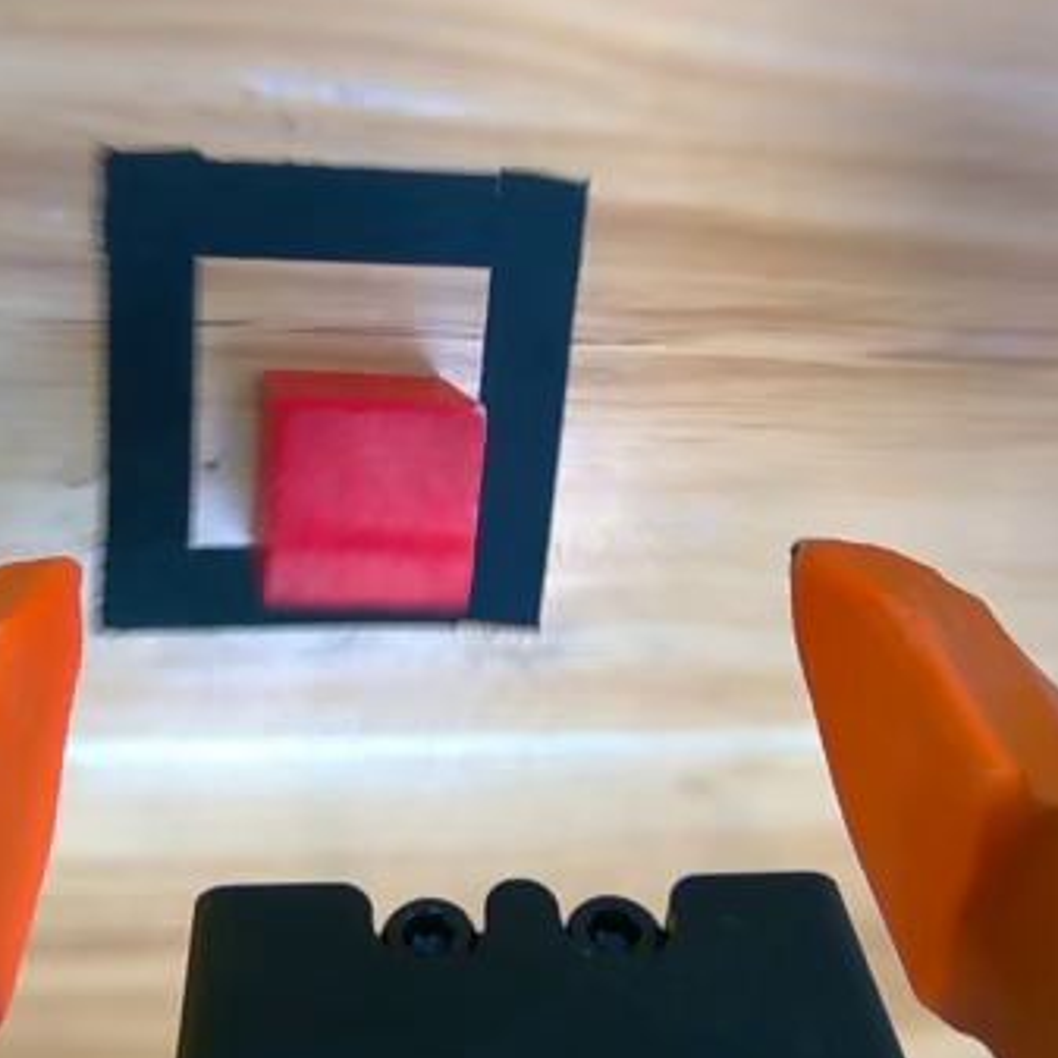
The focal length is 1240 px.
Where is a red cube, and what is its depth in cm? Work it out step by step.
Location: (368, 456)
Edges: (261, 488), (478, 496)
Apparent size = √((478 − 261)² + (496 − 488)²) = 217 px
Real size ≈ 4.1 cm
Distance = focal length × real size / apparent size = 1240 × 4.1 / 217 = 23.4 cm
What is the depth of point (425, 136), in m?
0.257
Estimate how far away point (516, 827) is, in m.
0.306
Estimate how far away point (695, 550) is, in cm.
29.3
